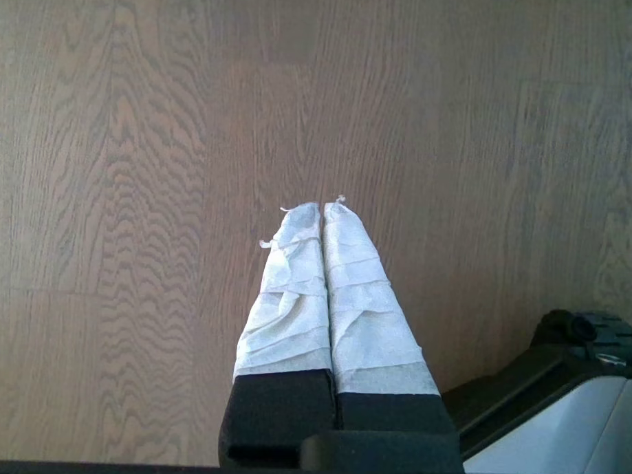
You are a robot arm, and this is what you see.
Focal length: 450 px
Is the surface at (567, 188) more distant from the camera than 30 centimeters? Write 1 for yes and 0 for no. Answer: 1
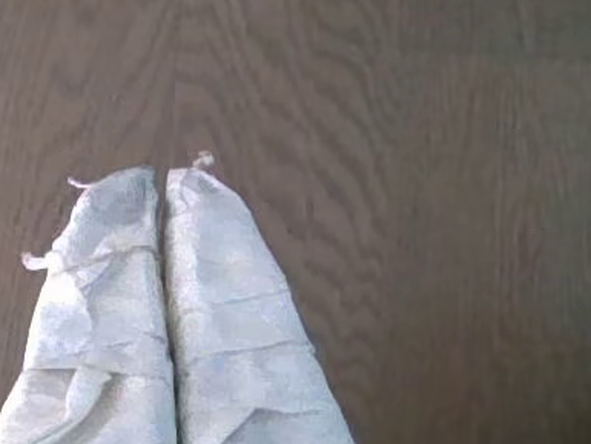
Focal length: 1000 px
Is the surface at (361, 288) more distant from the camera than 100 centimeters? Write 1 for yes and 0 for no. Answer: 0
